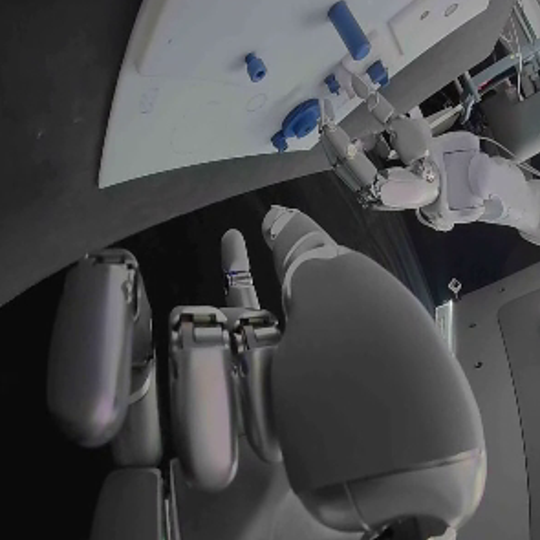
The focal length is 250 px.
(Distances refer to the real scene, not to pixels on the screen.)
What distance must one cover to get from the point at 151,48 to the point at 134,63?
0.052 feet

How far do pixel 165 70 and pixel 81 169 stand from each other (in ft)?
0.322

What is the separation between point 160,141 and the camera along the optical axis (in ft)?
0.620

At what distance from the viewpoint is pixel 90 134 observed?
5.42 inches

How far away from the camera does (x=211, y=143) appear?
0.800ft

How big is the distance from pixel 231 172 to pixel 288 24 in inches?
9.23

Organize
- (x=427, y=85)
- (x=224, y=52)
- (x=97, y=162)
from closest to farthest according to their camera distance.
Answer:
(x=224, y=52)
(x=97, y=162)
(x=427, y=85)

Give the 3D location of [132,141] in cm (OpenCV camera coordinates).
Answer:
(-10.8, -8.0, 16.7)

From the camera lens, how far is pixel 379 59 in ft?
0.825

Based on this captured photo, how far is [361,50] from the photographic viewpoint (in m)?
0.138

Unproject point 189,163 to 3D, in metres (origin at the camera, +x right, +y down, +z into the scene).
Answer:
(-0.087, -0.091, 0.249)

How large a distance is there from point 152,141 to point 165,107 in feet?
0.106

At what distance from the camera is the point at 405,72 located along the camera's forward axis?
339mm

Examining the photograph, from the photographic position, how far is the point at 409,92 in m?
0.448

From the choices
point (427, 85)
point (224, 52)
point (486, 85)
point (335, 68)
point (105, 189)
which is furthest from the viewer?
point (486, 85)

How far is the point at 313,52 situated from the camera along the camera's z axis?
0.604ft

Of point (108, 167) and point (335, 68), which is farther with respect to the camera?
point (335, 68)

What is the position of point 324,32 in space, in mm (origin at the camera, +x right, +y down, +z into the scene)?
(40, -155, 161)

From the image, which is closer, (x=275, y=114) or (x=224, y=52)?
(x=224, y=52)

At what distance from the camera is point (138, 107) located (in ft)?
0.468

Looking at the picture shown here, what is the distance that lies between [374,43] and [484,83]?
4.557 ft

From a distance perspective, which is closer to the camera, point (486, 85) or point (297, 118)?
point (297, 118)

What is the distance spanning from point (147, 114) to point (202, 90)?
0.043 metres
